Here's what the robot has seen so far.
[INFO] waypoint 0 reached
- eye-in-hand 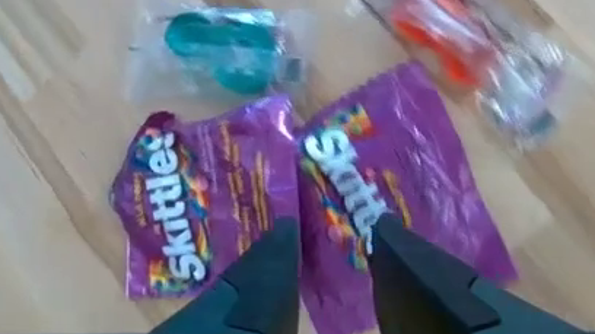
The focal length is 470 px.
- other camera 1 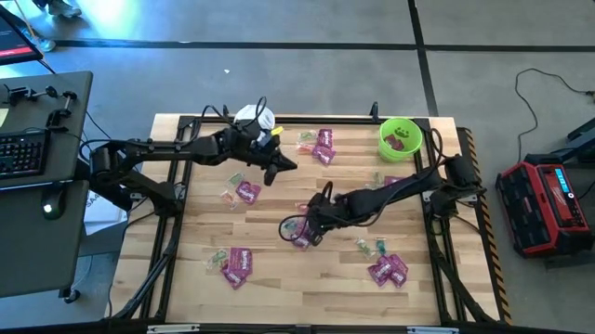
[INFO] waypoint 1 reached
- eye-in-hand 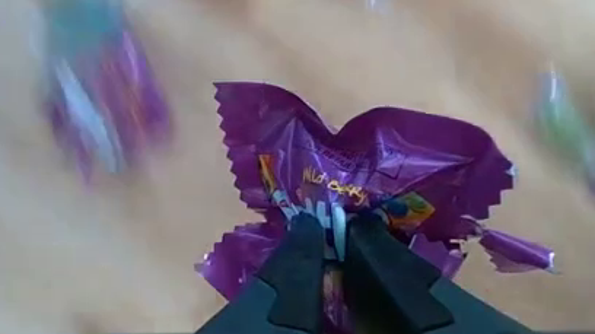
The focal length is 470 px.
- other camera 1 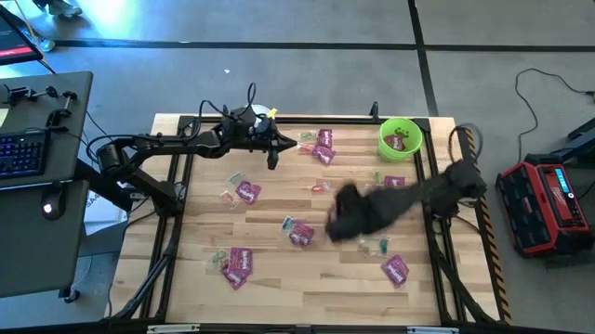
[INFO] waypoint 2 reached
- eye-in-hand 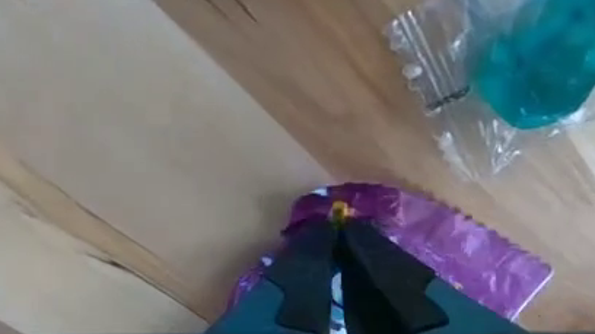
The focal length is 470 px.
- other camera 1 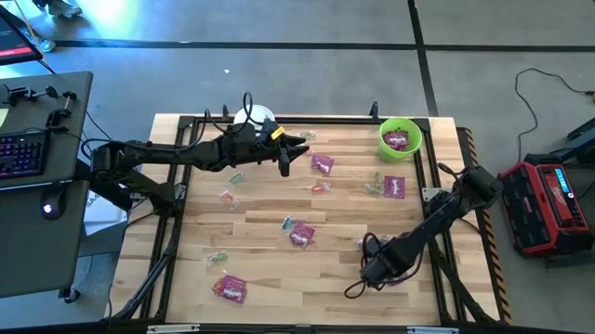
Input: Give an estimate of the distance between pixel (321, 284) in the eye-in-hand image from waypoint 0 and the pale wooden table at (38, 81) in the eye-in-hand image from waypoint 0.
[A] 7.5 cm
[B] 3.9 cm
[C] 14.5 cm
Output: C
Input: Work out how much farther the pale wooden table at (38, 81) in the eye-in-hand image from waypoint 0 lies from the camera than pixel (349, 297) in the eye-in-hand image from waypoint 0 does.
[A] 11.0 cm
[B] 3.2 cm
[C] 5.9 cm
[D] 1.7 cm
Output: B
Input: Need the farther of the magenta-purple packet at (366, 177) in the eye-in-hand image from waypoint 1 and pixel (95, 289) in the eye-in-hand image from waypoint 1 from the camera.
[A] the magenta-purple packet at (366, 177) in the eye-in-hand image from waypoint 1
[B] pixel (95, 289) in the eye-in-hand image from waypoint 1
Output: B
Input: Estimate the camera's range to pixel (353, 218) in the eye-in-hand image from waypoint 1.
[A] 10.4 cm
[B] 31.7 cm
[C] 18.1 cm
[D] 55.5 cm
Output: A
